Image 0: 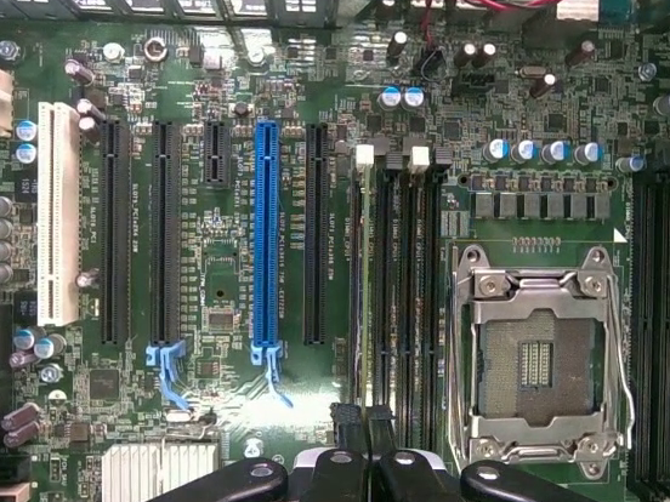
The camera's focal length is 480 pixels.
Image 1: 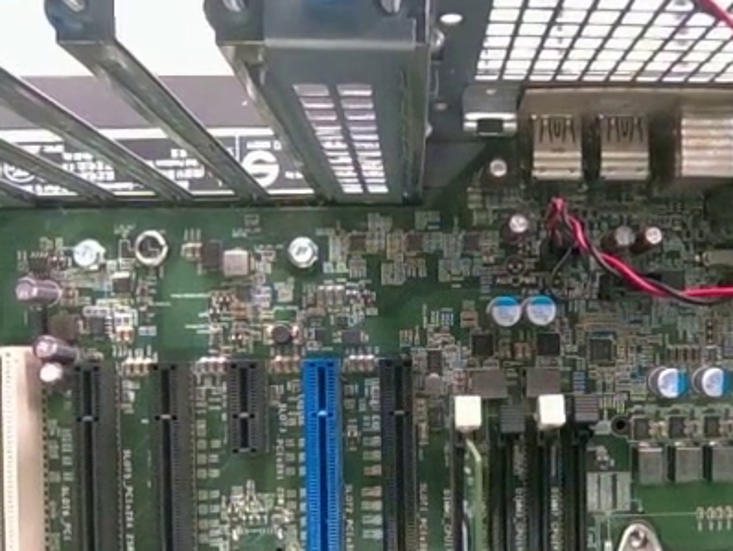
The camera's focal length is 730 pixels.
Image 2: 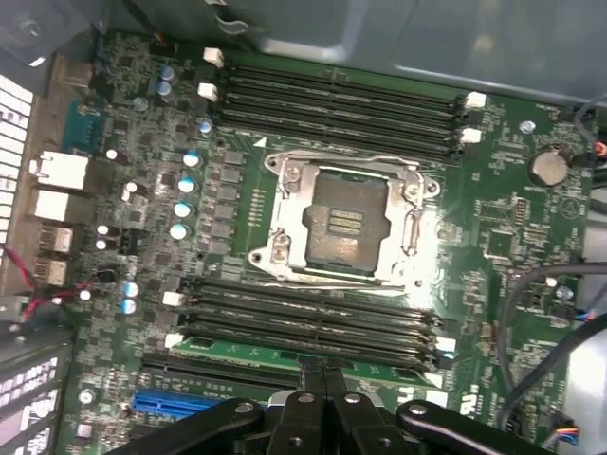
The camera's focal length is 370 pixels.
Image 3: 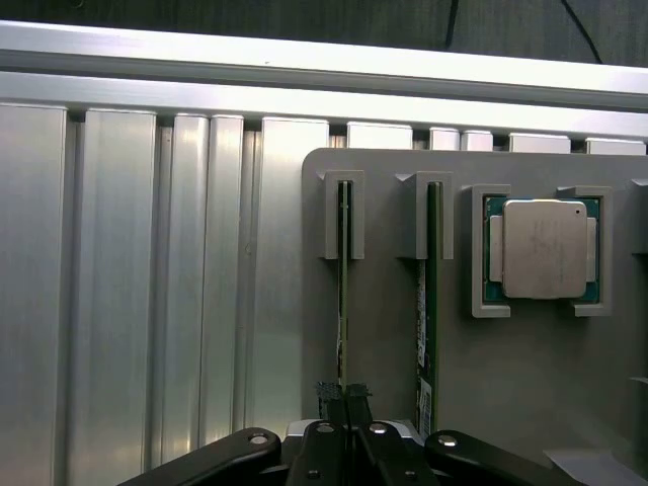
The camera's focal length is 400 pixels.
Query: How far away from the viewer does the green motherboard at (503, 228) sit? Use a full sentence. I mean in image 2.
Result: The z-distance from the camera to the green motherboard at (503, 228) is 22.1 cm.
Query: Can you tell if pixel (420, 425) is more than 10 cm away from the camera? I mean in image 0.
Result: yes
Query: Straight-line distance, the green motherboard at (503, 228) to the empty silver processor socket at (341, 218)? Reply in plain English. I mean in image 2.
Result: Straight-line distance, the green motherboard at (503, 228) to the empty silver processor socket at (341, 218): 9.7 cm.
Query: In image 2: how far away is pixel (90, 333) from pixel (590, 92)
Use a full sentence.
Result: The actual distance between pixel (590, 92) and pixel (90, 333) is close to 31.5 cm.
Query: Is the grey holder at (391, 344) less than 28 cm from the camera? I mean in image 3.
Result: yes
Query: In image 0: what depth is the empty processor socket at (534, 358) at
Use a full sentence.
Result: The picture puts the empty processor socket at (534, 358) at a depth of 20.7 cm.
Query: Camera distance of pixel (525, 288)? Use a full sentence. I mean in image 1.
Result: Seen from the camera, pixel (525, 288) lies at a depth of 20.4 cm.
